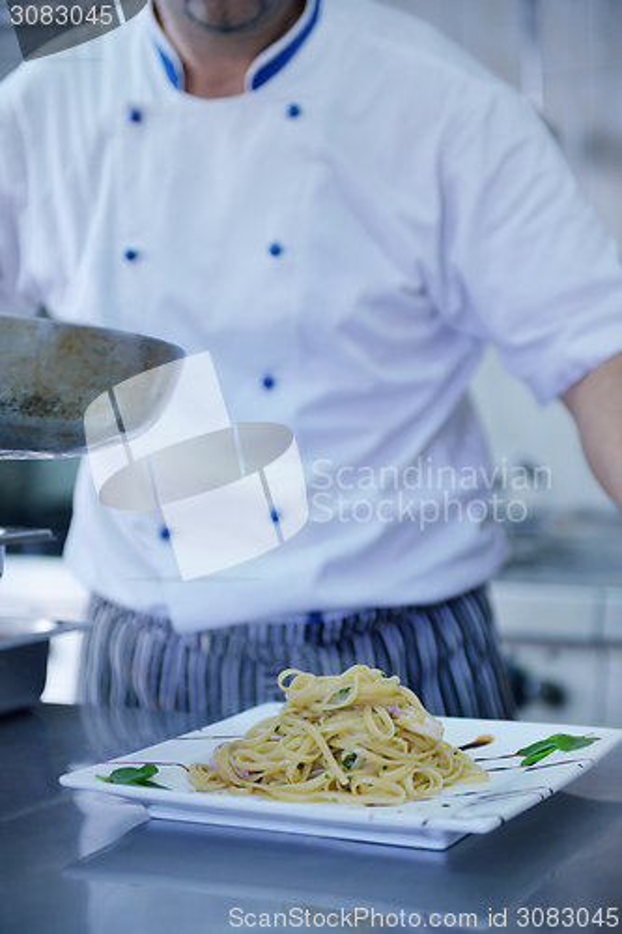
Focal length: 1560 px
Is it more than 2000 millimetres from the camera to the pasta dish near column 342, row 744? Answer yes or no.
No.
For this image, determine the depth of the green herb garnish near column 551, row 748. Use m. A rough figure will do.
Roughly 0.93 metres.
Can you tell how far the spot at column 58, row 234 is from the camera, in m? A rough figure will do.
Roughly 1.35 metres.
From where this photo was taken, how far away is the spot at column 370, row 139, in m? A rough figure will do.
Roughly 1.30 metres.
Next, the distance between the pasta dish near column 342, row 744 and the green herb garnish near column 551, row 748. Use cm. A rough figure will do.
Roughly 13 centimetres.
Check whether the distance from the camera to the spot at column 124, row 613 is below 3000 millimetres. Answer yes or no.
Yes.
